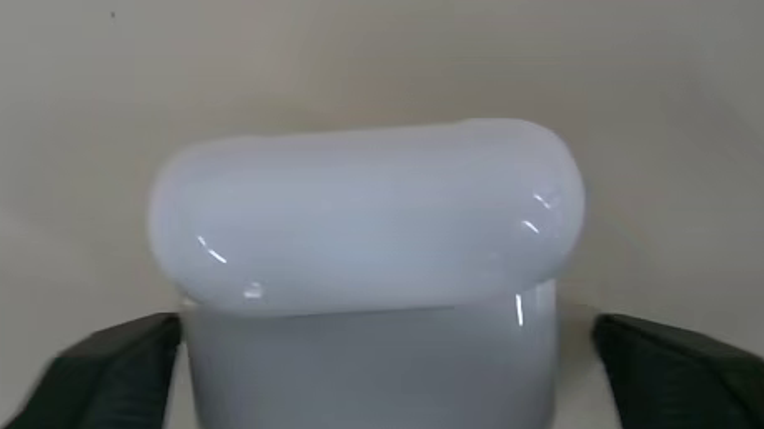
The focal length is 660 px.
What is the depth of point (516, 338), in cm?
8.3
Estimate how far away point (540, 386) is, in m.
0.087
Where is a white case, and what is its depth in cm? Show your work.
Location: (367, 311)
Endpoints: (184, 326), (556, 299)
Apparent size = √((556 - 184)² + (326 - 299)²) = 373 px
Actual size ≈ 5.0 cm
Distance from the camera = focal length × actual size / apparent size = 660 × 5.0 / 373 = 8.8 cm
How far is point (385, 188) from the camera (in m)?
0.070
